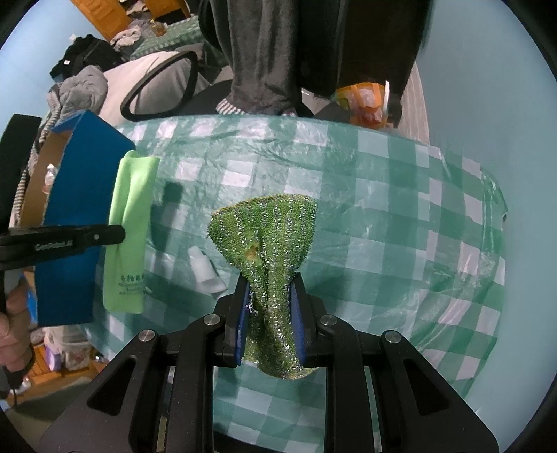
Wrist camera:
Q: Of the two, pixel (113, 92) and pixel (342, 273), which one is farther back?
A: Pixel (113, 92).
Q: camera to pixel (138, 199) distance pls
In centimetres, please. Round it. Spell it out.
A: Nineteen centimetres.
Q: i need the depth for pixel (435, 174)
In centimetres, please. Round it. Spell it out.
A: Eighteen centimetres.
